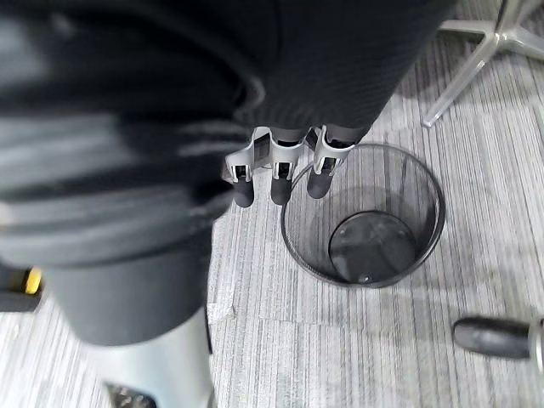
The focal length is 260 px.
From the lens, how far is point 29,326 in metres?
1.103

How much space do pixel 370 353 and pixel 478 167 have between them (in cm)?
44.0

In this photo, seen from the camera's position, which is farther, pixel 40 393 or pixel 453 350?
pixel 40 393

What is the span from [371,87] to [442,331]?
0.578 meters

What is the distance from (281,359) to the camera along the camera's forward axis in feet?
1.891

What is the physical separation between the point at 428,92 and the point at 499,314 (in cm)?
48.9

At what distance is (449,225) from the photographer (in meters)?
0.529

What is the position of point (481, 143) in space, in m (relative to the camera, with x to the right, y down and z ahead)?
(0.457, -0.150, 0.540)

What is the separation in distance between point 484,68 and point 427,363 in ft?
2.080

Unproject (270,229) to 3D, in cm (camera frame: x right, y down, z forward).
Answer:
(1.7, 4.0, 67.1)

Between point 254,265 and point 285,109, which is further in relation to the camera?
point 254,265

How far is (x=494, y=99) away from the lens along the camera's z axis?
0.545m

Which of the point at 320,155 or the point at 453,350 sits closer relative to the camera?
the point at 320,155

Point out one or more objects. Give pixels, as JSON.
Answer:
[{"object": "small mesh bin", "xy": [428, 226]}]

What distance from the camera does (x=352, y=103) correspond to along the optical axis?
6.4 cm

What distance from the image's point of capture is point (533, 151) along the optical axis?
500 millimetres

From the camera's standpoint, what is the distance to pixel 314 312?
1.887ft

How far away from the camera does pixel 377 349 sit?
51.1 cm
